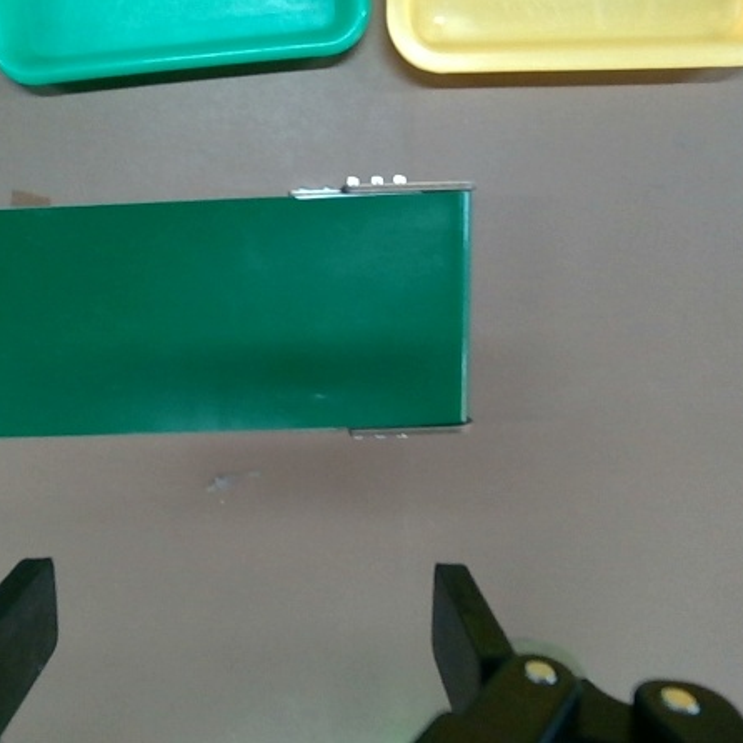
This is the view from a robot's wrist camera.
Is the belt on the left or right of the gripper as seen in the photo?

left

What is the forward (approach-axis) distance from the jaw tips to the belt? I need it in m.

around 0.251 m

